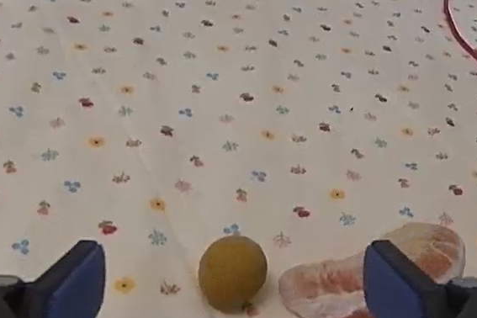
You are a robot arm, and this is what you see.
Measured from the camera, the small round yellow-brown fruit at pixel <234, 269> is 22.3 cm away.
The real-world width of the small round yellow-brown fruit at pixel <234, 269> is close to 2.8 cm.
